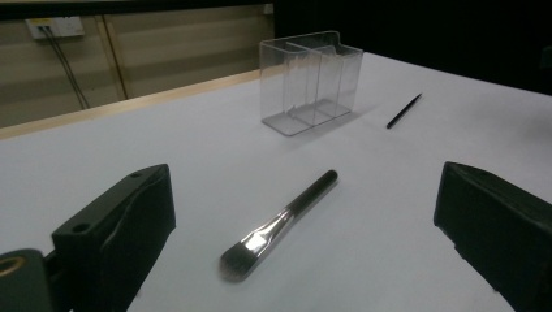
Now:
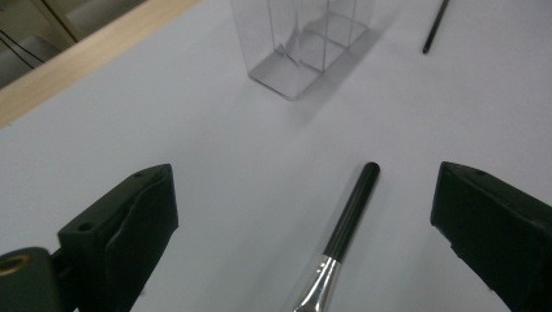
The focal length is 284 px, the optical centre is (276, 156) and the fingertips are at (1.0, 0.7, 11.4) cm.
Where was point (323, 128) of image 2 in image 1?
[305, 153]
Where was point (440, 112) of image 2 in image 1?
[392, 158]
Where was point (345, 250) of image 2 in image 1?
[300, 212]
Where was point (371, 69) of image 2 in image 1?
[348, 131]
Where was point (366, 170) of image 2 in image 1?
[327, 173]
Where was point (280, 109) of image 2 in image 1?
[278, 141]
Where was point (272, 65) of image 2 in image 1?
[279, 118]
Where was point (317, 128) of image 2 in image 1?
[301, 153]
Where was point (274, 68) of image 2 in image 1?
[280, 119]
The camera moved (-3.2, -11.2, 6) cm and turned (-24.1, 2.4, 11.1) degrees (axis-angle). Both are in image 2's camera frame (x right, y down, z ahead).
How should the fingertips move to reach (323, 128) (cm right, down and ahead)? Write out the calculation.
Match in image 1: (305, 153)
Lens distortion: small
With the camera's turn undone = (305, 153) rotated by (24.1, -2.4, -11.1) degrees = (282, 21)
Parallax in y = 21 - 128 = -107 px
Pixels from centre = 21 - 156 = -135 px
Depth = (focal length * move down - pixels from centre * move ahead) / parallax = (284 * (-11.2) - (-135) * 6) / (-107) = (-3180.8 - (-810)) / (-107) = -2370.8 / (-107) = 22.2 cm
Right of the camera = (x - centre x) * depth / focal length = (323 - 276) * 22.2 / 284 = 3.7 cm
Down from the camera = (y - centre y) * depth / focal length = (128 - 156) * 22.2 / 284 = -2.2 cm
Offset = (right, down, depth) - fingertips = (3.7, -2.2, 22.2) - (1.0, 0.7, 11.4) = (2.7, -2.9, 10.8) cm
Is that point where the fingertips would close? no
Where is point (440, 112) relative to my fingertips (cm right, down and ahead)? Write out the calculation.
Match in image 1: (392, 158)
Lens distortion: small
With the camera's turn undone = (392, 158) rotated by (24.1, -2.4, -11.1) degrees = (376, 9)
Parallax in y = 9 - 112 = -103 px
Pixels from centre = 9 - 156 = -147 px
Depth = (focal length * move down - pixels from centre * move ahead) / parallax = (284 * (-11.2) - (-147) * 6) / (-103) = (-3180.8 - (-882)) / (-103) = -2298.8 / (-103) = 22.3 cm
Right of the camera = (x - centre x) * depth / focal length = (440 - 276) * 22.3 / 284 = 12.9 cm
Down from the camera = (y - centre y) * depth / focal length = (112 - 156) * 22.3 / 284 = -3.5 cm
Offset = (right, down, depth) - fingertips = (12.9, -3.5, 22.3) - (1.0, 0.7, 11.4) = (11.9, -4.2, 10.9) cm
Is that point where the fingertips would close? no
